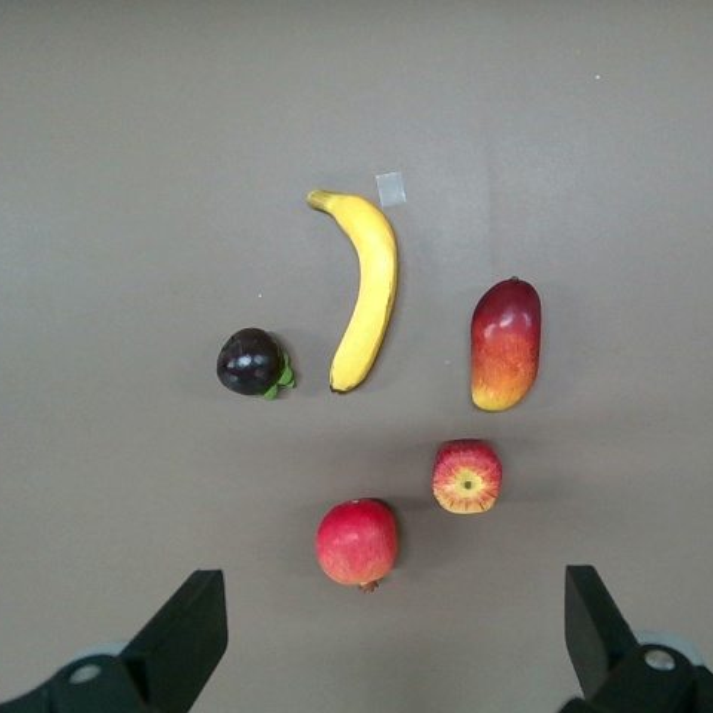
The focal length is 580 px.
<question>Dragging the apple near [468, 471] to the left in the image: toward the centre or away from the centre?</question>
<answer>toward the centre</answer>
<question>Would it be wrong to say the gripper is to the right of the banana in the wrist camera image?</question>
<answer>no</answer>
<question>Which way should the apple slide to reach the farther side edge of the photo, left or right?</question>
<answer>left</answer>
